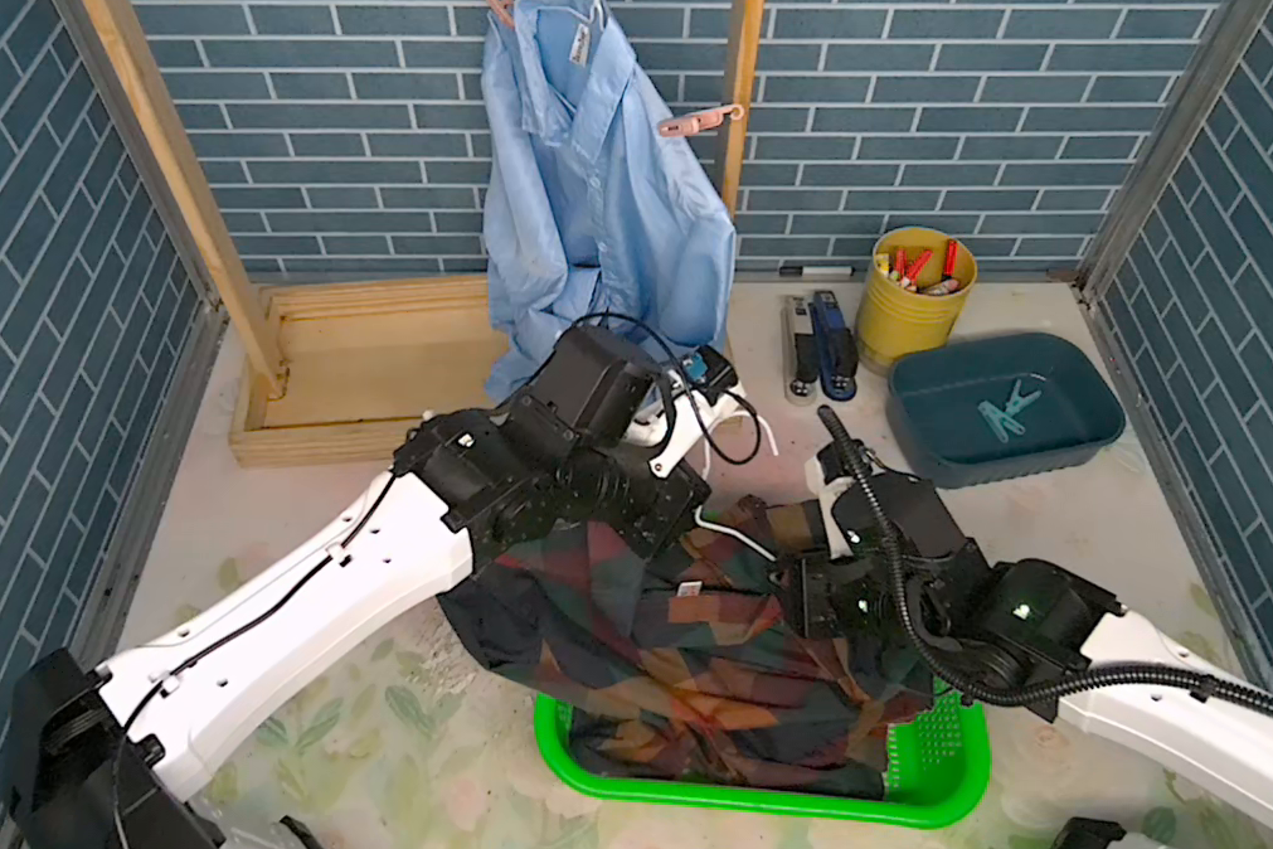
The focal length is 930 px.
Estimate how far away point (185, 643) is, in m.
0.441
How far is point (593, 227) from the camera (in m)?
0.952
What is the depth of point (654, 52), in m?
1.012
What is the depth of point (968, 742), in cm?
77.1
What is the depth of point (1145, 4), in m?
0.979
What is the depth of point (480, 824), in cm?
81.3
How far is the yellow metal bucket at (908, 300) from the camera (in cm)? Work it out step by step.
Physical span ≈ 18.2 cm
Edge pixels: (878, 373), (939, 228)
Span in the image = √((939 − 878)² + (373 − 228)²) = 157 px
Distance = focal length × physical span ÷ span in the image = 930 × 18.2 ÷ 157 = 107.8 cm
